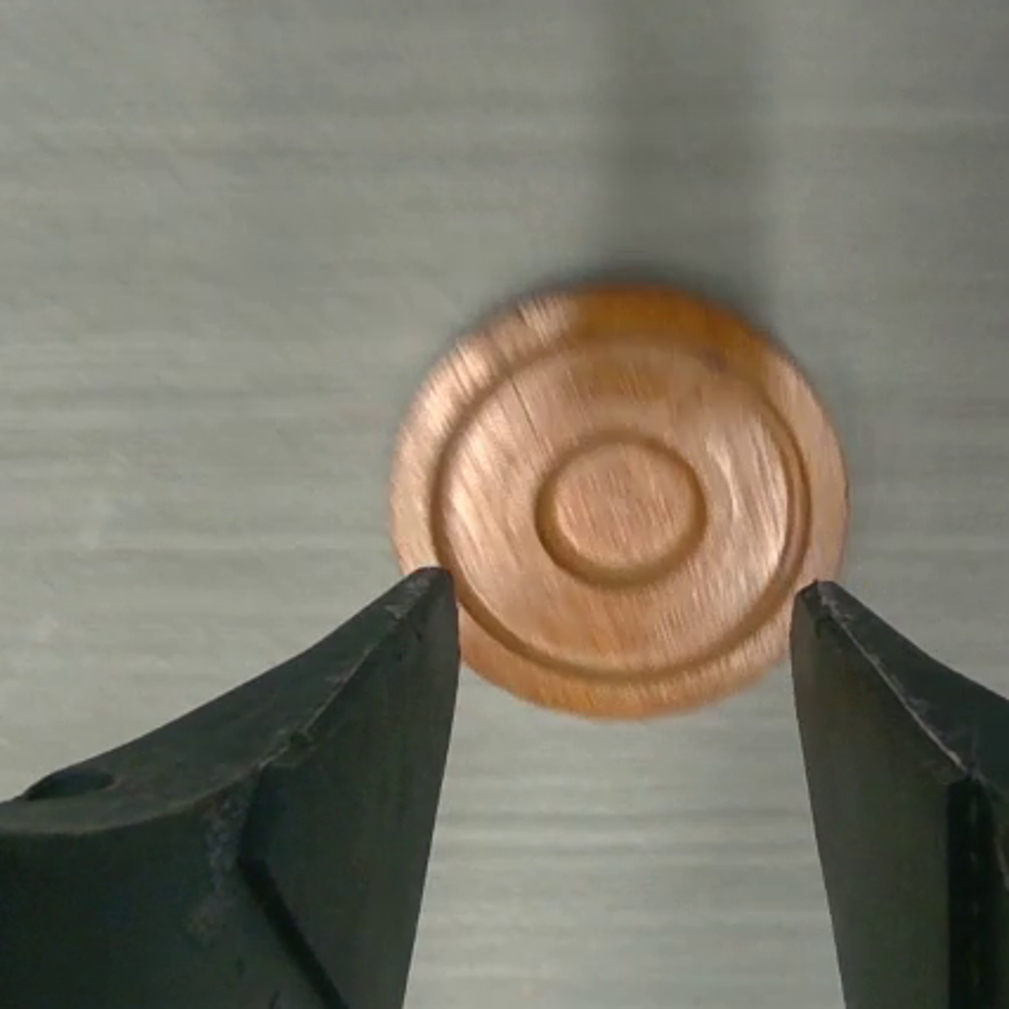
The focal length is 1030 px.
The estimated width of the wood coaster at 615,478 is 11 centimeters.
